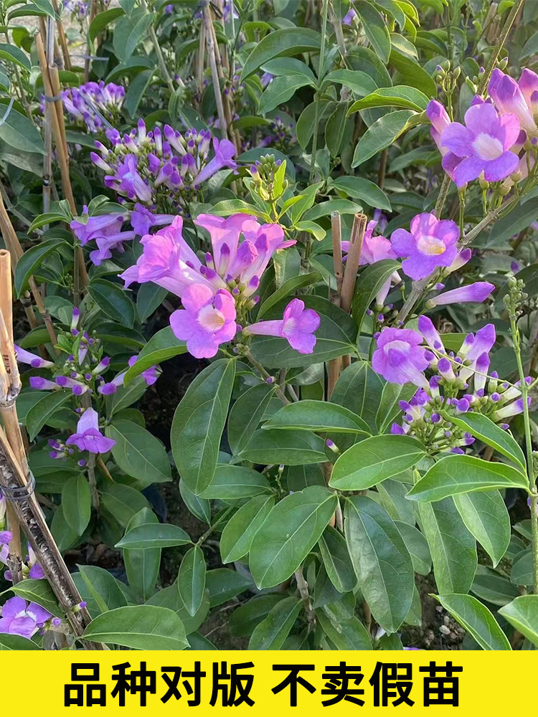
more distant: the pink flower near x=167, y=261 or the dry bamboo cane near x=59, y=138: the dry bamboo cane
line length the flower cluster near x=219, y=282 to the spot at pixel x=137, y=172: 0.294 m
range to the flower cluster near x=219, y=282: 0.687 m
